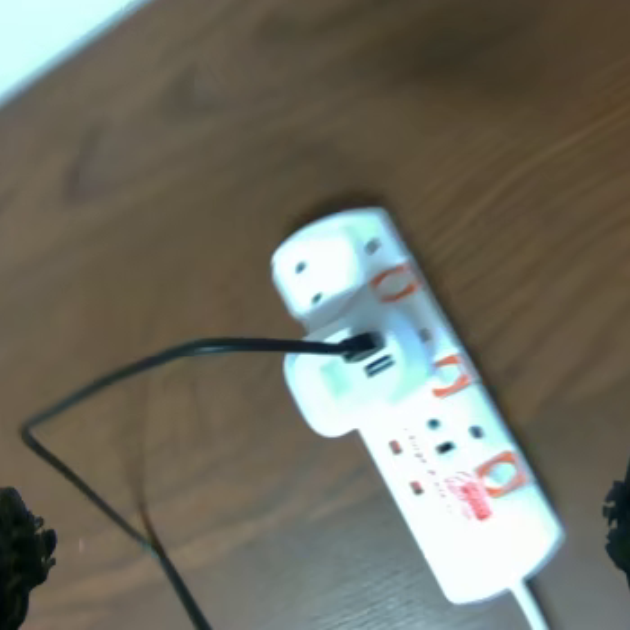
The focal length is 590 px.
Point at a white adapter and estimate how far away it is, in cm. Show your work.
Position in the image: (404, 395)
Edge pixels: (298, 233), (503, 590)
Size in the image = √((503 − 298)² + (590 − 233)²) = 412 px
Actual size ≈ 20.8 cm
Distance from the camera = focal length × actual size ÷ size in the image = 590 × 20.8 ÷ 412 = 29.8 cm
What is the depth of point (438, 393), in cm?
30.0
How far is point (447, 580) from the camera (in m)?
0.289
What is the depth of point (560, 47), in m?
0.323
